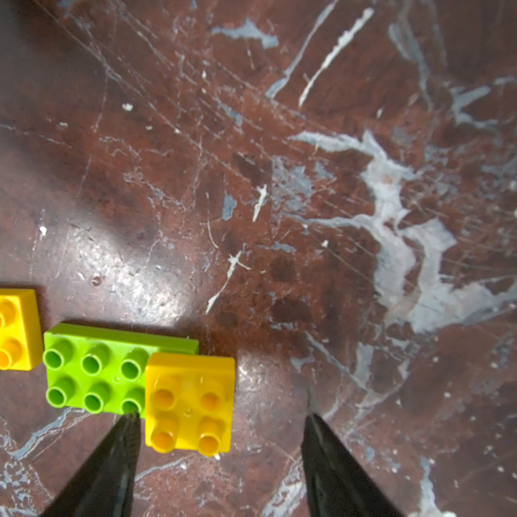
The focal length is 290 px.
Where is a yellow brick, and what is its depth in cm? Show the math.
Position in the image: (189, 403)
Opposite edges: (145, 402), (232, 407)
Apparent size = √((232 - 145)² + (407 - 402)²) = 87 px
Actual size ≈ 3.0 cm
Distance = focal length · actual size / apparent size = 290 · 3.0 / 87 = 10.0 cm
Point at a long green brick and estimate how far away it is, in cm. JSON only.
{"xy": [100, 372], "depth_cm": 11.5}
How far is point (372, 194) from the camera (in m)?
0.10
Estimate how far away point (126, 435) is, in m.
0.08
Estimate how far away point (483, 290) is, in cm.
10.2
